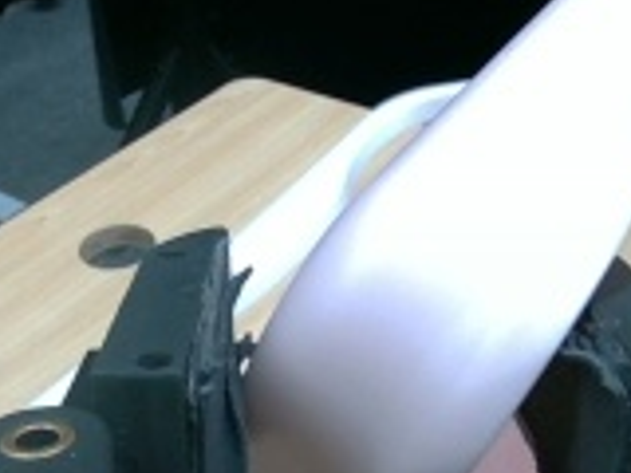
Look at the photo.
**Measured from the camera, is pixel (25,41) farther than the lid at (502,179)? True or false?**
true

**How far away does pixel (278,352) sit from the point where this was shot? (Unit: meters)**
The camera is 0.091 m from pixel (278,352).

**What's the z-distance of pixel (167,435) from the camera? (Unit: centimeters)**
The depth is 7.7 cm.

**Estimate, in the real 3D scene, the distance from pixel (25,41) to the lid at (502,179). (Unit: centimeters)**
Around 253.1 cm.

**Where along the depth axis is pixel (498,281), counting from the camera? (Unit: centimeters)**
Estimated at 8.5 cm.

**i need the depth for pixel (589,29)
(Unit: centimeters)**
It's roughly 10.0 cm from the lens.

